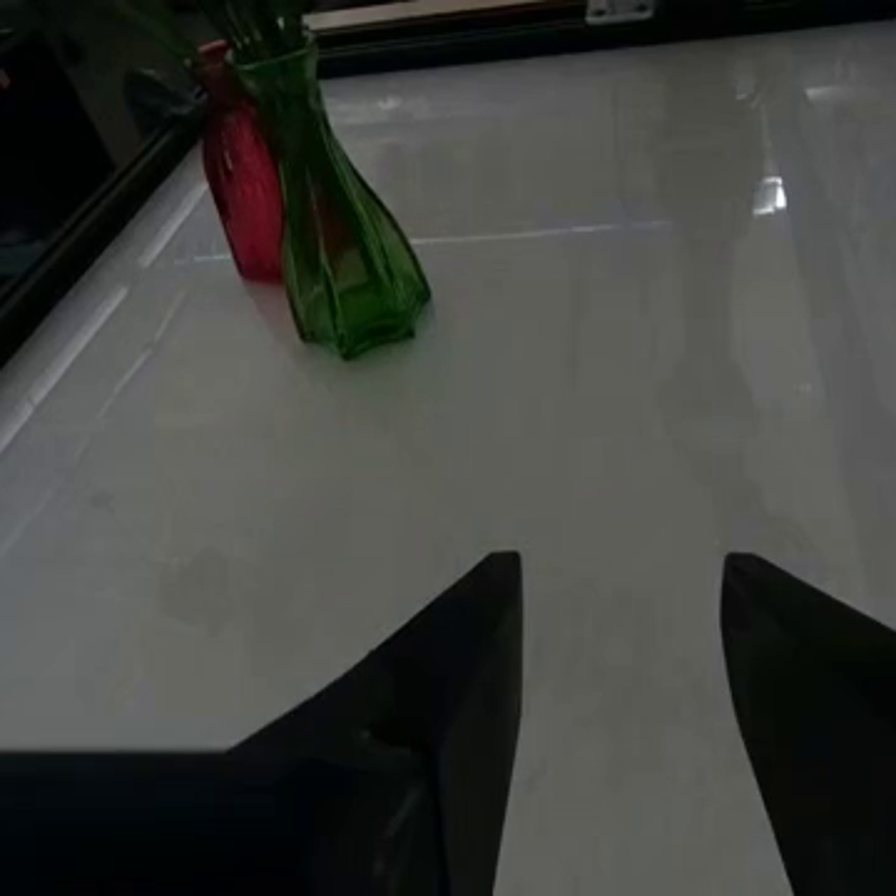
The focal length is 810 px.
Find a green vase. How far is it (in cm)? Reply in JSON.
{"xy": [349, 265], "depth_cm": 34.3}
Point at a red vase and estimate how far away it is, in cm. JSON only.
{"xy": [240, 165], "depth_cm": 37.5}
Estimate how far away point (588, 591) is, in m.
0.267
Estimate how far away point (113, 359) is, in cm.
39.8
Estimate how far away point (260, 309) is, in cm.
41.1
